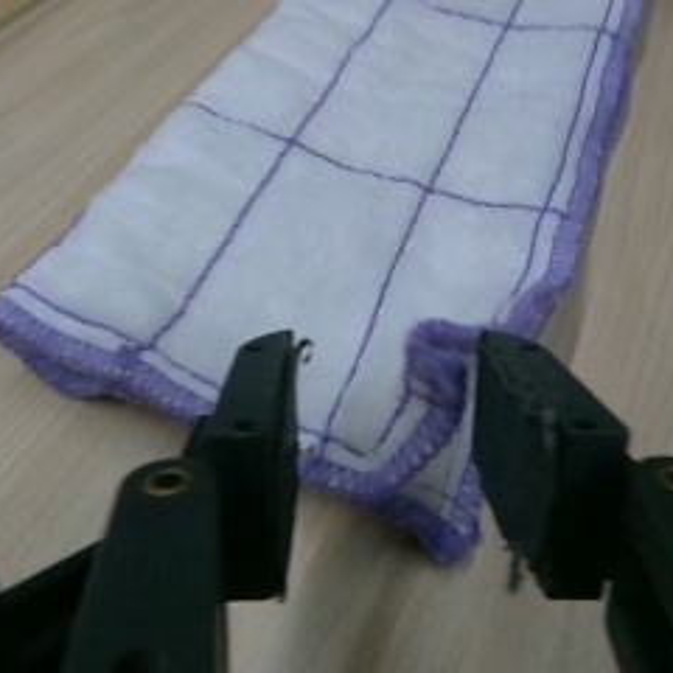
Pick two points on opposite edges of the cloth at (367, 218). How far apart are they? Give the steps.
Real span ≈ 12.8 cm
Edge pixels: (148, 138), (565, 290)
Span in pixels = √((565 - 148)² + (290 - 138)²) = 444 px
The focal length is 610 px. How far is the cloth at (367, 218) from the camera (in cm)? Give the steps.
Depth = focal length · real span / span in pixels = 610 · 12.8 / 444 = 17.6 cm
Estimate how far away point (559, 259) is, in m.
0.162
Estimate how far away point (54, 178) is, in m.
0.201
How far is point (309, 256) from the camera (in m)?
0.164
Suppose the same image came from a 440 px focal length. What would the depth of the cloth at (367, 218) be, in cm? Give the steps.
Depth = focal length · real span / span in pixels = 440 · 12.8 / 444 = 12.7 cm
